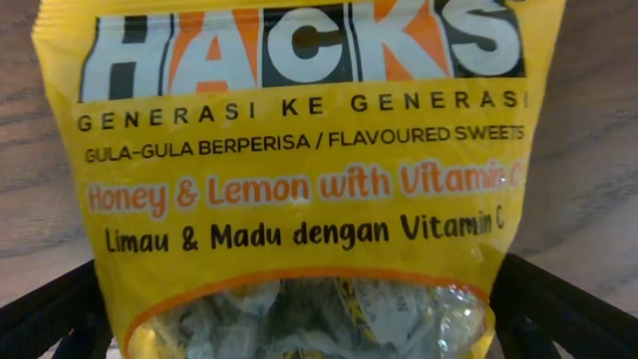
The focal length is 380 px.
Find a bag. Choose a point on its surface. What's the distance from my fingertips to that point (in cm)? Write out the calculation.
Where the fingertips would meet: pixel (297, 285), depth ≈ 9.5 cm
Bag: pixel (294, 79), depth ≈ 7.2 cm
Ahead = object depth - fingertip depth = 7.2 - 9.5 = -2.3 cm
Right of the fingertips ≈ 0.0 cm
Down from the fingertips ≈ -4.8 cm
Distance = √(ahead² + right² + down²) = √((-2.3)² + 0.0² + (-4.8)²) = 5.3 cm
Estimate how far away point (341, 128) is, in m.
0.070
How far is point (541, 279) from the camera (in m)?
0.078
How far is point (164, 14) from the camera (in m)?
0.080
